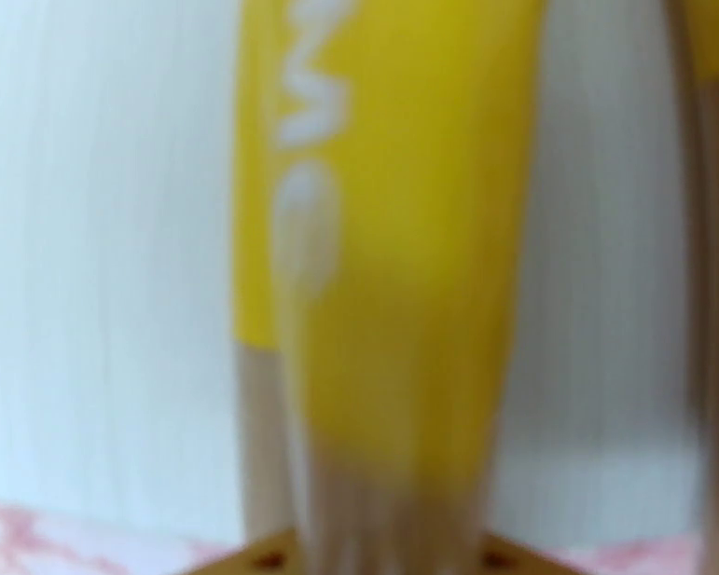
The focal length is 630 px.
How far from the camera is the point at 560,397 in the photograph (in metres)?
0.124

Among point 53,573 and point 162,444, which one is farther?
point 53,573

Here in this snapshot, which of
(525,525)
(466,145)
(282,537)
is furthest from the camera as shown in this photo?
(525,525)

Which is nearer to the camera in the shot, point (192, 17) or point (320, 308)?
point (320, 308)

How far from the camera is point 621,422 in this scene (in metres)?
0.121

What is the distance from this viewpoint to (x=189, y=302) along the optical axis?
0.136 m

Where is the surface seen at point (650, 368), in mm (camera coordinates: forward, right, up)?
(120, 61, -18)

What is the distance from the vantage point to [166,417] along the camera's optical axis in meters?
0.136

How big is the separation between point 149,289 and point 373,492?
0.097 metres

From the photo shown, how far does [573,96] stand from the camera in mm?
123

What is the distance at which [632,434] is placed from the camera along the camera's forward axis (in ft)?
0.397

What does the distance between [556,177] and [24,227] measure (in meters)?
0.129

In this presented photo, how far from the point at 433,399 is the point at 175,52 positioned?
116mm

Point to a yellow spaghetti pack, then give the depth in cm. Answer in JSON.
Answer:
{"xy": [395, 87], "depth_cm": 5.9}

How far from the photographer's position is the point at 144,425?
0.137 metres

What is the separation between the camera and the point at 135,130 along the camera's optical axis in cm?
13.8

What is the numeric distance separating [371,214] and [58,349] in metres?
0.114

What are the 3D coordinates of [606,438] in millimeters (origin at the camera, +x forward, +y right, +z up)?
(122, 52, -32)
